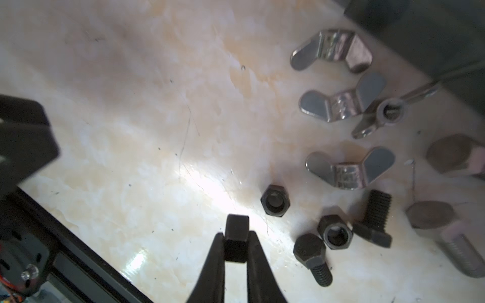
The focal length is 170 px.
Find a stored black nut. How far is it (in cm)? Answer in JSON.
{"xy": [275, 200], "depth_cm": 13.7}
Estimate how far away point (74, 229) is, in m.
0.181
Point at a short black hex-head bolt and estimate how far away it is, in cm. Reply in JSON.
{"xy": [369, 228], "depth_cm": 11.5}
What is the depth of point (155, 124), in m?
0.157
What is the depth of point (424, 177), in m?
0.124
